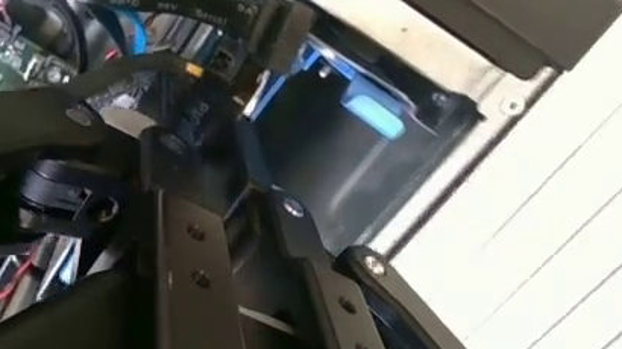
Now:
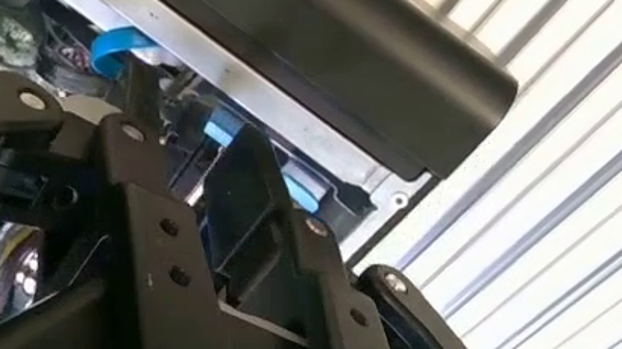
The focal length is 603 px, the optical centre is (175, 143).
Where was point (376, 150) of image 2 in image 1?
[489, 47]
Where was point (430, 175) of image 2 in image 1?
[550, 69]
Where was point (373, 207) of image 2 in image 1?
[481, 117]
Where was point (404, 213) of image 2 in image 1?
[515, 120]
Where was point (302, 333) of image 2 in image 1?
on the gripper
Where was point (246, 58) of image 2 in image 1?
out of view
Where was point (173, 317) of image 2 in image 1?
on the gripper
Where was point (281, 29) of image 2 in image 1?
out of view
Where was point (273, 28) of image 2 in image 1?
out of view
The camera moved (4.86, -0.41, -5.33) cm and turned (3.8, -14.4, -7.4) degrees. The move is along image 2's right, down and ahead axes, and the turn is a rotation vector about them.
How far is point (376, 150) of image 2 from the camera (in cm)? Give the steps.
Same point in image 1: (489, 47)
Lens distortion: small
With the camera's turn undone = (489, 47) rotated by (-3.8, 14.4, 7.4) degrees = (722, 133)
Disparity in x = 722 - 376 = 346 px
Pixels from centre = 722 - 175 = 547 px
Depth = (focal length × move right - pixels from centre × move ahead) / disparity = (603 × 4.86 - 547 × (-5.33)) / 346 = (2930.58 - (-2915.51)) / 346 = 5846.09 / 346 = 16.9 cm
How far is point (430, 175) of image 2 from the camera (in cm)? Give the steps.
Same point in image 1: (550, 69)
Lens distortion: small
With the camera's turn undone = (550, 69) rotated by (-3.8, 14.4, 7.4) degrees = (809, 168)
Disparity in x = 809 - 430 = 379 px
Pixels from centre = 809 - 175 = 634 px
Depth = (focal length × move right - pixels from centre × move ahead) / disparity = (603 × 4.86 - 634 × (-5.33)) / 379 = (2930.58 - (-3379.22)) / 379 = 6309.8 / 379 = 16.6 cm
